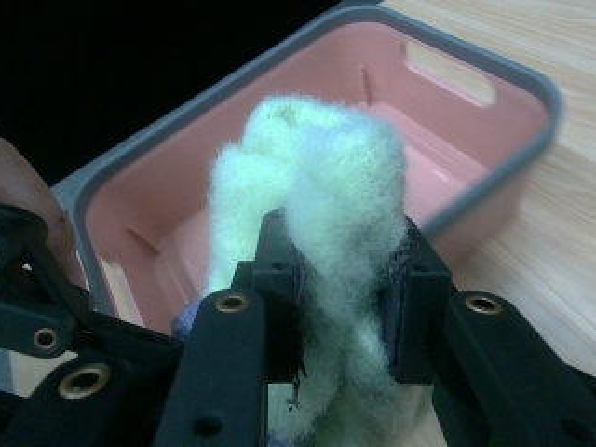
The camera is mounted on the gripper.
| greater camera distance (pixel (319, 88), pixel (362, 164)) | Pixel (319, 88) |
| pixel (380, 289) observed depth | 0.084 m |
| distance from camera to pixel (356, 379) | 0.083 m |
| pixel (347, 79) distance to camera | 0.347 m |
